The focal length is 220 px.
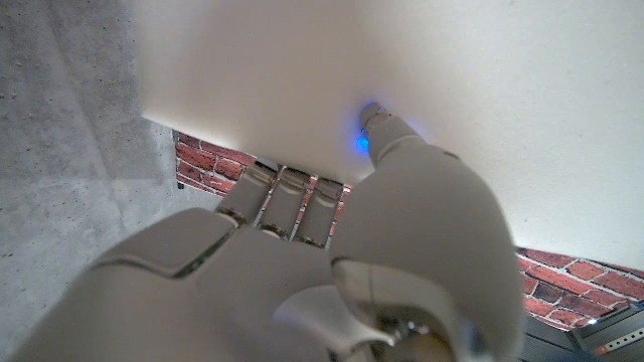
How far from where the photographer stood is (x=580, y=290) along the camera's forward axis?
734 millimetres

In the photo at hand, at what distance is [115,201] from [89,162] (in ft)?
0.487

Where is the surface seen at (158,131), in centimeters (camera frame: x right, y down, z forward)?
(-55.6, -17.7, 74.4)

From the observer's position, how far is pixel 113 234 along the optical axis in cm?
69.9

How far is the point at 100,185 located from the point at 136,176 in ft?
0.355

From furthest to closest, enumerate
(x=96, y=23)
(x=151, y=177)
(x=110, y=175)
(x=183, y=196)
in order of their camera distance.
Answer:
(x=183, y=196) → (x=151, y=177) → (x=110, y=175) → (x=96, y=23)

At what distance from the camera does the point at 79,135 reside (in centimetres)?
52.8

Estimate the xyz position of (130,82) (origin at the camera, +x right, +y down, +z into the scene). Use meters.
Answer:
(-0.527, -0.264, 0.603)

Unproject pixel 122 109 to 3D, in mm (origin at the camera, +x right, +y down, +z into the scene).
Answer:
(-550, -199, 605)

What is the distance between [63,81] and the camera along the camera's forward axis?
47.0cm

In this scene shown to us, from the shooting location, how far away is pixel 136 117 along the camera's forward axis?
653mm

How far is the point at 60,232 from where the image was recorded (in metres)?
0.554

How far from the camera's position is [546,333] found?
5.425 feet

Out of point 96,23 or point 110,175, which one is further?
point 110,175

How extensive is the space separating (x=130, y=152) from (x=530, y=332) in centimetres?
252.8

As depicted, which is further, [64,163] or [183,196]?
[183,196]

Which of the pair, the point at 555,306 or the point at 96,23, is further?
the point at 555,306

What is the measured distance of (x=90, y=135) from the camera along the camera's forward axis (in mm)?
548

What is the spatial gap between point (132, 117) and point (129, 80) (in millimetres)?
91

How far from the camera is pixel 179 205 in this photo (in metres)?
0.981

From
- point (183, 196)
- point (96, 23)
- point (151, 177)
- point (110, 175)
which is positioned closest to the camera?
point (96, 23)

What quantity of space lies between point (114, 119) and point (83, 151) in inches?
4.07

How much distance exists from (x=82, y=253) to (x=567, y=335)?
2.824 metres
